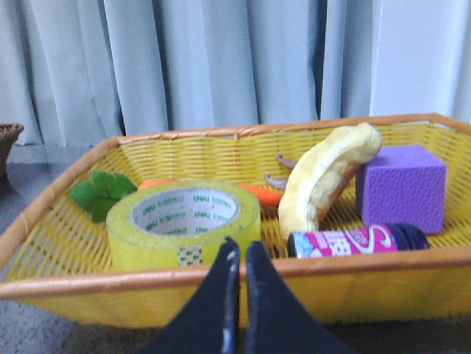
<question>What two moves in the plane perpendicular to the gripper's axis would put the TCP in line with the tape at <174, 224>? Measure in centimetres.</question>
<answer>5.4 to the left / 8.4 down</answer>
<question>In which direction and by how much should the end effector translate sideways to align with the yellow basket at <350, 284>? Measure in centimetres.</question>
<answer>5.7 to the right</answer>
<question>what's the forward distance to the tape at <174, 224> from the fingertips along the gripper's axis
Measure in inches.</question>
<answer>7.0</answer>
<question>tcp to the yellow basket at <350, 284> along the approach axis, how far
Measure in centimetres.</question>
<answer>5.1</answer>
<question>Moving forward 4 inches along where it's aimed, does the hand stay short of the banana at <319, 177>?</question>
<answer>yes</answer>
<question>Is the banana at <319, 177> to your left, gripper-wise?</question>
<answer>no</answer>
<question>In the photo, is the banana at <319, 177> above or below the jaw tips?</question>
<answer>above</answer>
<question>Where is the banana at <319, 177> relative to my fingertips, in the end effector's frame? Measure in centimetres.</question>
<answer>7.3 to the right / 4.6 down / 19.1 forward</answer>
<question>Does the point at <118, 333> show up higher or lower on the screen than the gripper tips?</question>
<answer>lower</answer>
